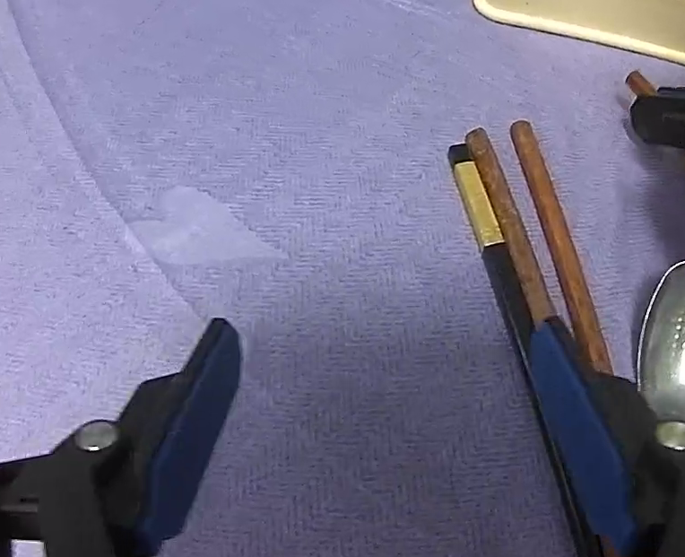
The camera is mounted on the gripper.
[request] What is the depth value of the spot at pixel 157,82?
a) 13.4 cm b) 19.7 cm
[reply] b
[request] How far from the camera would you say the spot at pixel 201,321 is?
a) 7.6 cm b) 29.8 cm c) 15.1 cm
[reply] c
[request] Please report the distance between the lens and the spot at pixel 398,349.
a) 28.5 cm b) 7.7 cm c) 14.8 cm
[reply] c
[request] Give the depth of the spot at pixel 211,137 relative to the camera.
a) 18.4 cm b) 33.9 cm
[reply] a
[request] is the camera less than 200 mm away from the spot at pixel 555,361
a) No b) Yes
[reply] b
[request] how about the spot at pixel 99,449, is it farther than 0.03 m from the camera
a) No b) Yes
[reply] b
